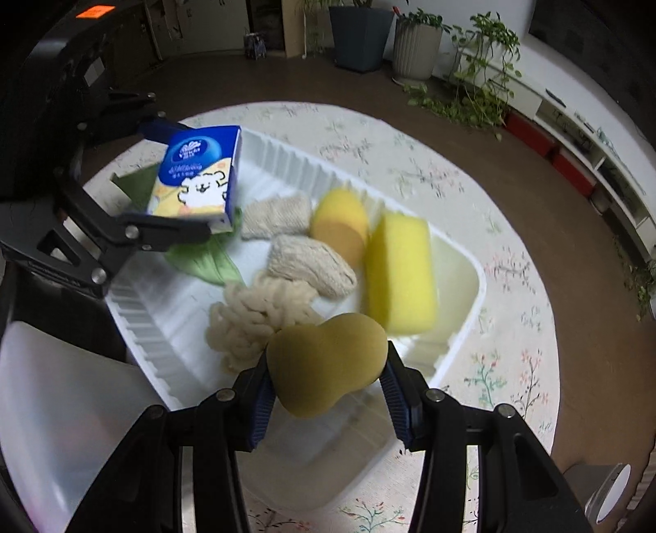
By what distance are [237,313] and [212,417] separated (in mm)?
70

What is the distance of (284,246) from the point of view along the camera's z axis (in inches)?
5.61

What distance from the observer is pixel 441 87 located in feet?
3.738

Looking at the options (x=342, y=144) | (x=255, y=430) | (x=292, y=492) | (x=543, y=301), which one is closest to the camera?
(x=255, y=430)

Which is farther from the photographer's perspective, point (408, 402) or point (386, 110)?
point (386, 110)

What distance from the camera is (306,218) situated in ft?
0.542

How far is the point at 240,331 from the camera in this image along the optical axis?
0.410 ft

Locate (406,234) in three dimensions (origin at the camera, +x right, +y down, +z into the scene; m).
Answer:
(0.040, -0.026, 0.123)

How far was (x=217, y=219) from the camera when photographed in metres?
0.120

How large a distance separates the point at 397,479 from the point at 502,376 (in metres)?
0.103

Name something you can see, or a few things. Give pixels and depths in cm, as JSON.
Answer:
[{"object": "blue tissue pack", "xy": [196, 176], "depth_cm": 11.7}, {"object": "tan gourd-shaped sponge", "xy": [326, 362], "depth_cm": 8.7}]

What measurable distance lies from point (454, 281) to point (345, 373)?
11.1 centimetres

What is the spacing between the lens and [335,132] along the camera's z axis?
0.238 metres

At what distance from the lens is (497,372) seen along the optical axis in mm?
145

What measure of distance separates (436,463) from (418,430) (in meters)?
0.018

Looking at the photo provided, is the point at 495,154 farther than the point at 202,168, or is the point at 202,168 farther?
the point at 495,154

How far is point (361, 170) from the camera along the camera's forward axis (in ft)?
0.703

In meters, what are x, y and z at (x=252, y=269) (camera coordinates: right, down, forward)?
(-0.054, -0.011, 0.173)
